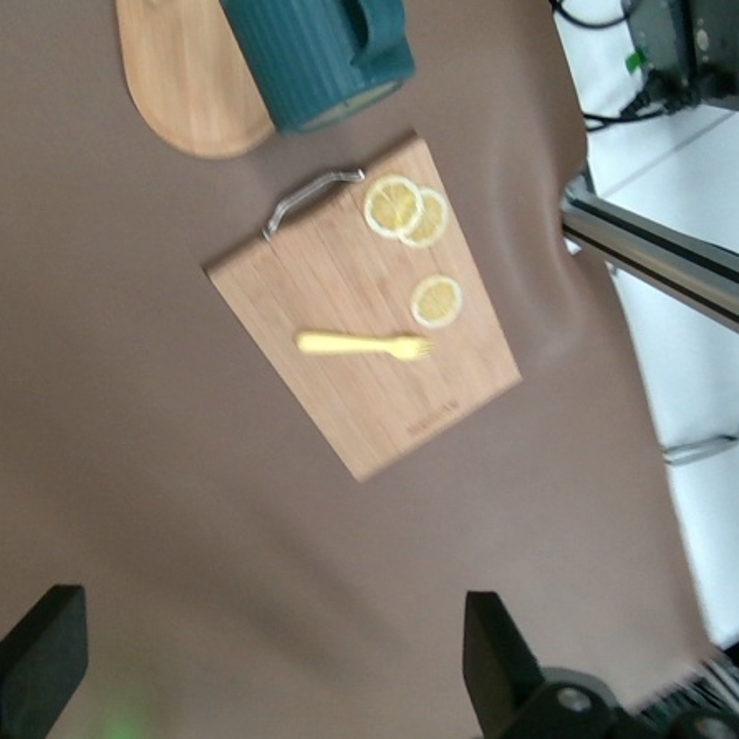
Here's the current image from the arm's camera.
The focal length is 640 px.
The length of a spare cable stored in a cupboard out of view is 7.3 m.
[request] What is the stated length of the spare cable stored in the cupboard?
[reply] The stated length of the spare cable is 7.3 m.
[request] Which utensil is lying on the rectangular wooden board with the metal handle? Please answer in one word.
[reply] Fork
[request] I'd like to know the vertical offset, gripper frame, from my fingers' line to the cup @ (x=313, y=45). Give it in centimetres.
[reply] 20.1 cm up
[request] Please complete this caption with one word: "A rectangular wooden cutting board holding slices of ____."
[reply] Lemon
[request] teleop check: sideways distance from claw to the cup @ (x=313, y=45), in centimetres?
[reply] 0.9 cm right
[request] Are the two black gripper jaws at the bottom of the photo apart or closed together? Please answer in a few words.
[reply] They are apart.
